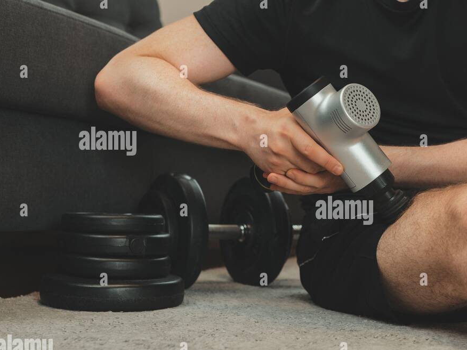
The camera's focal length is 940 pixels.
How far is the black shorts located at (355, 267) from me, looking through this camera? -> around 128.9cm
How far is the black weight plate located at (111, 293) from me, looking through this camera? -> around 137.9cm
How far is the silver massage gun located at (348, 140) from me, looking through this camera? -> around 119.4cm
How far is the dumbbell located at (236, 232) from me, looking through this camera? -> around 171.2cm
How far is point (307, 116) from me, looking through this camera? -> around 117.9cm
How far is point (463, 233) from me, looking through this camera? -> around 113.6cm
